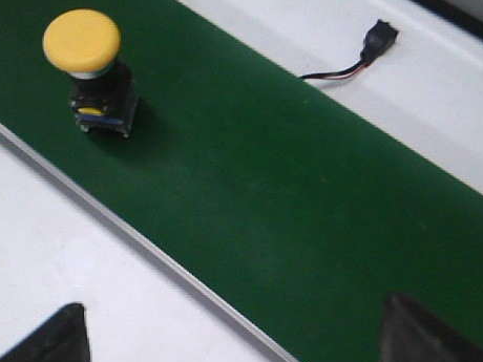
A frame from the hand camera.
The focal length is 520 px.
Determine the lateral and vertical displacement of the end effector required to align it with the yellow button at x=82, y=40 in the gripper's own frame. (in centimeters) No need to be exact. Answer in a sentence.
In gripper coordinates, pointing the fingers straight at the yellow button at x=82, y=40 calls for a shift of 7 centimeters left and 5 centimeters up.

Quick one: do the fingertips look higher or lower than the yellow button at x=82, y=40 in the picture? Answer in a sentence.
In the picture, the fingertips appear lower than the yellow button at x=82, y=40.

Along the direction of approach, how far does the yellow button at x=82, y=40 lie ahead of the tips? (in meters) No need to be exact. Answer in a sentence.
The gripper's remaining advance to be level with the yellow button at x=82, y=40 is 0.15 meters.

